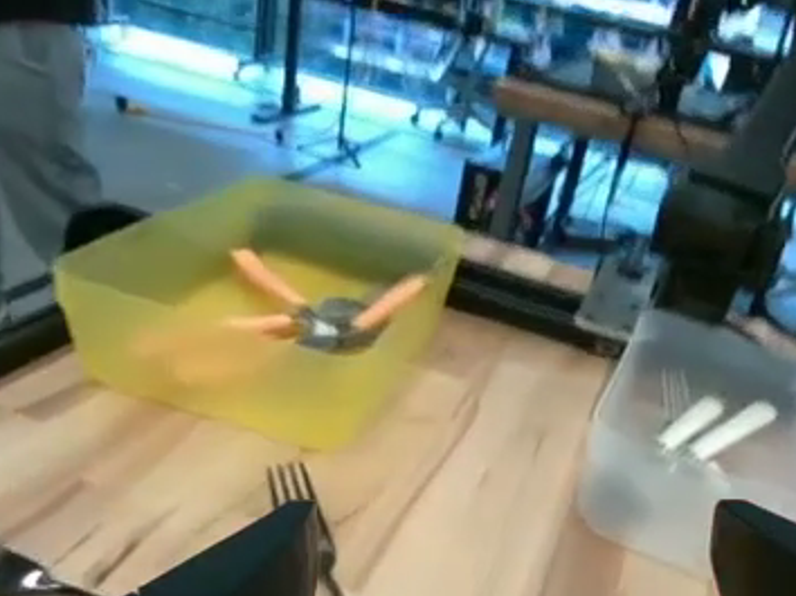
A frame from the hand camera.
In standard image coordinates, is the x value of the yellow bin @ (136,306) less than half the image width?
yes

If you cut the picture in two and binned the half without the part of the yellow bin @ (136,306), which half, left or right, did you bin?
right

